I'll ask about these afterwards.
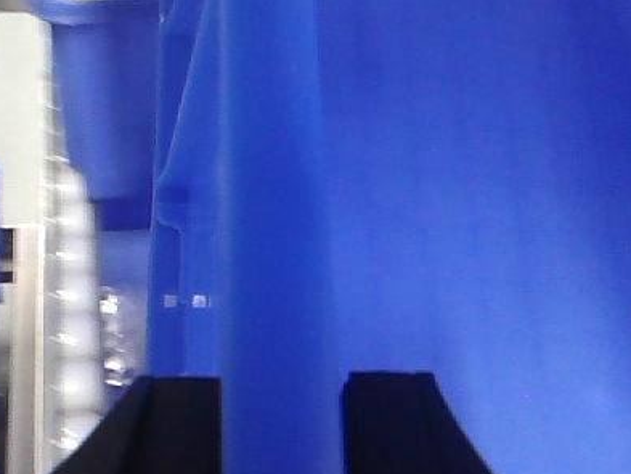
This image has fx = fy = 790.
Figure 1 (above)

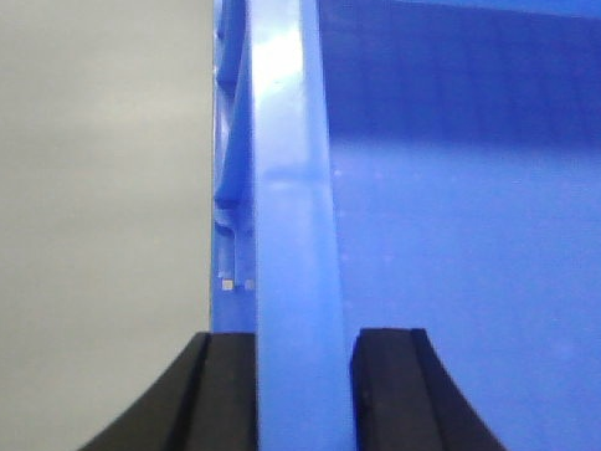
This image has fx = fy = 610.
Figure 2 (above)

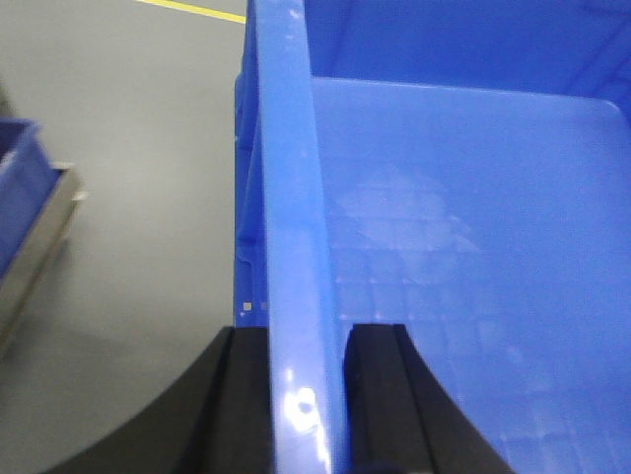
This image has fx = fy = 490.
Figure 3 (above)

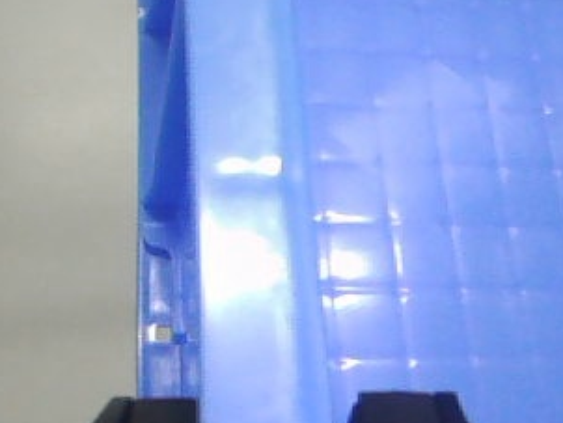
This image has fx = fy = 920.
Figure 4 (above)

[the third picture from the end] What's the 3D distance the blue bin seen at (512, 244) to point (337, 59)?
13.2 centimetres
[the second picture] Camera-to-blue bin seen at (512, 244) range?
30.1 centimetres
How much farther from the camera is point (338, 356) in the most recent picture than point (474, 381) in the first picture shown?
4.3 centimetres
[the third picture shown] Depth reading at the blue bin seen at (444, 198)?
33.2 centimetres
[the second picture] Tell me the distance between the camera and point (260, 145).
11.1 centimetres
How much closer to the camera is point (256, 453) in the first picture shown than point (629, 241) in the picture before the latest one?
24.0 centimetres
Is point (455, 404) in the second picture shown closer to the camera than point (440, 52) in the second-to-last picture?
yes
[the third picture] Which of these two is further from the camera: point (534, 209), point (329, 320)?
point (534, 209)
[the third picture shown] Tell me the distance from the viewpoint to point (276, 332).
9.9 centimetres
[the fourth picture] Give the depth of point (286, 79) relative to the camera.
11.6 centimetres
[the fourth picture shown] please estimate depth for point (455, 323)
28.3 centimetres
